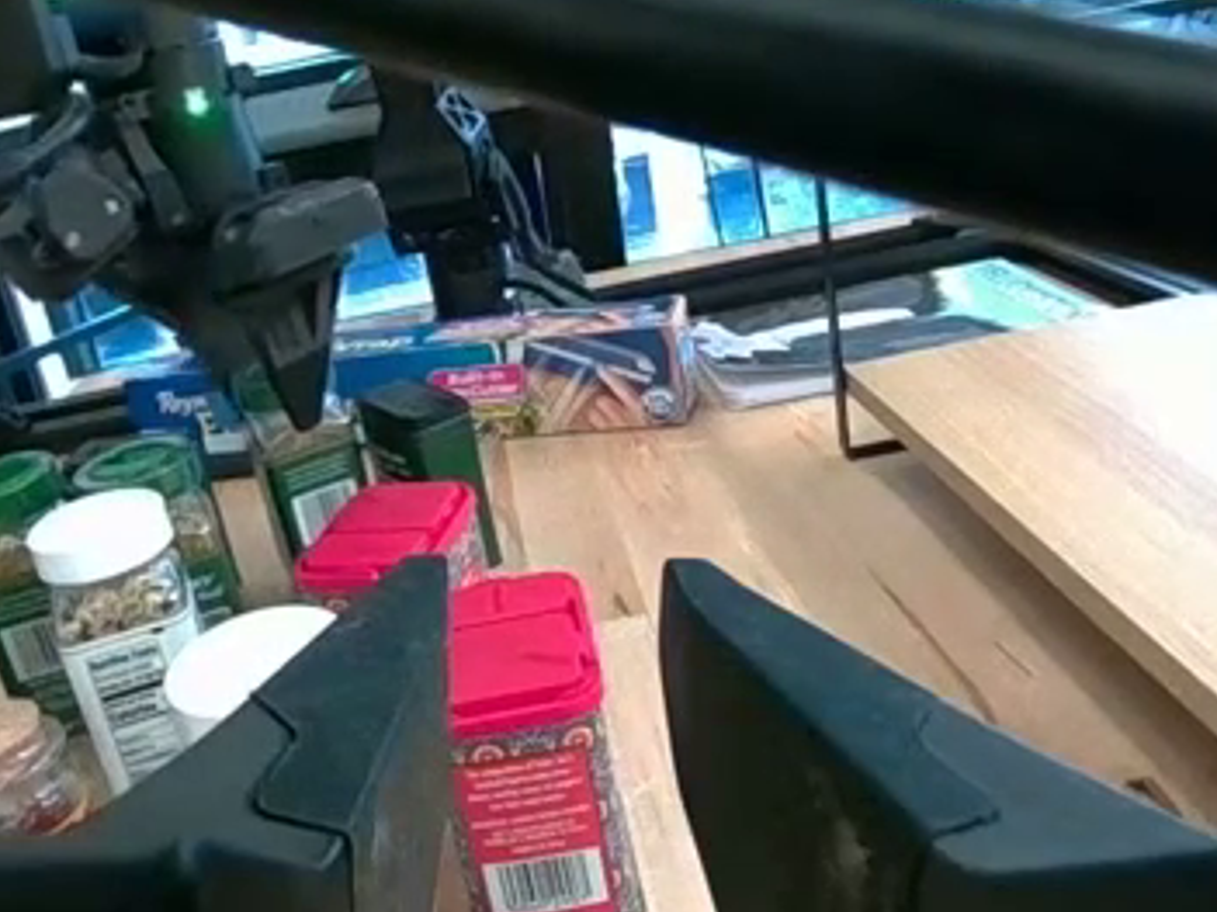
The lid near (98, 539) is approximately 4 cm in width.
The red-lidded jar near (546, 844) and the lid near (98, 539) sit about 16 cm from each other.
